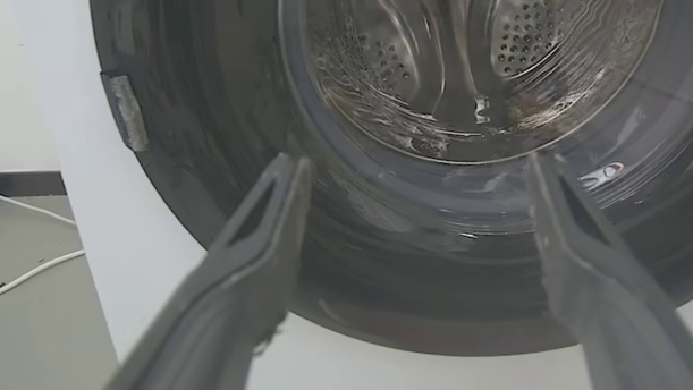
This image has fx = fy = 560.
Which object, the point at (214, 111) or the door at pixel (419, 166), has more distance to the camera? the door at pixel (419, 166)
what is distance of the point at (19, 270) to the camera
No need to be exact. about 94 centimetres
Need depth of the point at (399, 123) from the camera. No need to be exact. about 42 centimetres
